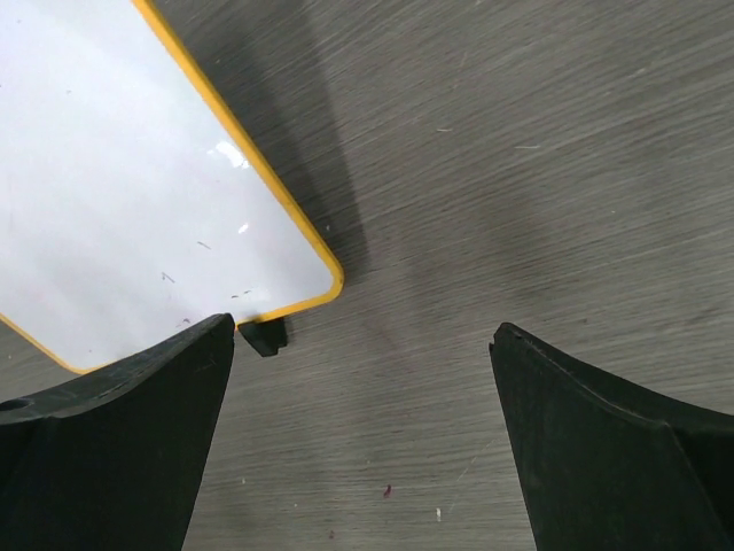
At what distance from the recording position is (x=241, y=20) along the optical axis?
31.2cm

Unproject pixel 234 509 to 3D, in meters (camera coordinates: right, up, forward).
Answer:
(-0.107, -0.186, 0.355)

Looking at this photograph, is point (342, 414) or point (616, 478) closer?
point (616, 478)

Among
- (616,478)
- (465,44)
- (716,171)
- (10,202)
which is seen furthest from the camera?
(10,202)

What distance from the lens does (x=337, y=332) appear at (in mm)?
299

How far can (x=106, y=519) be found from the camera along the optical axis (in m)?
0.081

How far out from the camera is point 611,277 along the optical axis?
0.225 m

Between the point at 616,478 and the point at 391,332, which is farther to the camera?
the point at 391,332

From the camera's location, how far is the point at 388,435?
0.948ft

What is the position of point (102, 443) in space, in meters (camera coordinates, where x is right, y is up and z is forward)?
(-0.047, -0.030, 0.079)

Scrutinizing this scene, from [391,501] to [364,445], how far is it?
0.128 ft

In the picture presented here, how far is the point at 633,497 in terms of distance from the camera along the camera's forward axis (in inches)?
2.75

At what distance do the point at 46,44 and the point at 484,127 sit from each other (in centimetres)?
21.5

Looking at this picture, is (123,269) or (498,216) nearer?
(498,216)

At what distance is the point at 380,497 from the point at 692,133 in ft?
0.890

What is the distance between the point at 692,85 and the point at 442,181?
0.408 feet

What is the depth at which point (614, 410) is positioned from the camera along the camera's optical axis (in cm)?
7.7

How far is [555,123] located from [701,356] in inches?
5.27

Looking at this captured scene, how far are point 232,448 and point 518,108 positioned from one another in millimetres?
313

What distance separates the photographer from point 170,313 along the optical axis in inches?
12.18

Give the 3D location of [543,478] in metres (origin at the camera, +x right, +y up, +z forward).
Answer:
(0.041, -0.048, 0.106)

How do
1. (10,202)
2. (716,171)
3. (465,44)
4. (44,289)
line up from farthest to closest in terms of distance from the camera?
(44,289)
(10,202)
(465,44)
(716,171)

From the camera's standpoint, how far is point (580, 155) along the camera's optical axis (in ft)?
0.744
